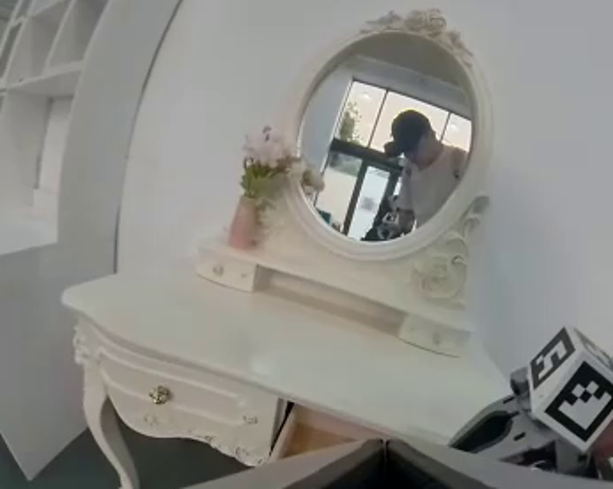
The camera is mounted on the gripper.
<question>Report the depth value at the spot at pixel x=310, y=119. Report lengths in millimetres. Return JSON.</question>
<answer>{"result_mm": 757}</answer>
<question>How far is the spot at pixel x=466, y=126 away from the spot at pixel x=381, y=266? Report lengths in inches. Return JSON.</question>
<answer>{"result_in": 17.6}</answer>
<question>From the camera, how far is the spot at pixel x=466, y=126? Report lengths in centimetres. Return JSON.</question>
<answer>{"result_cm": 62.6}</answer>
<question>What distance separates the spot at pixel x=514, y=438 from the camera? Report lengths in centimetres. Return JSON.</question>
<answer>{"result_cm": 14.6}</answer>
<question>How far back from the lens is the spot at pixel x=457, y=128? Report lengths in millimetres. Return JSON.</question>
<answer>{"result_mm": 638}</answer>
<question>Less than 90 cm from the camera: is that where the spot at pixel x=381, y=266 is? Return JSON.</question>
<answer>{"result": true}</answer>
